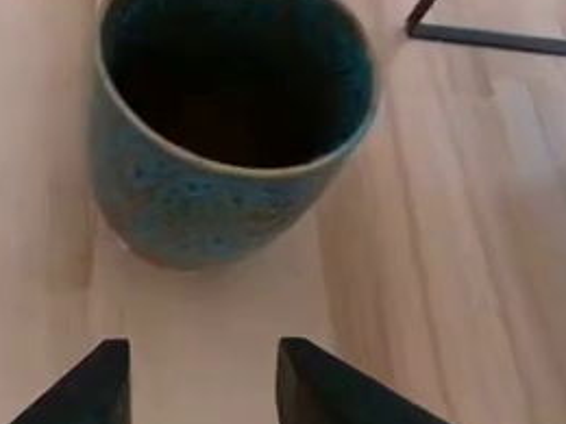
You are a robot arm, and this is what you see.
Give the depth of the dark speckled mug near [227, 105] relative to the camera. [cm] 31 cm.
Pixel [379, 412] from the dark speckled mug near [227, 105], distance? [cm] 24 cm.
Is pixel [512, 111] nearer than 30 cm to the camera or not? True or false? False.
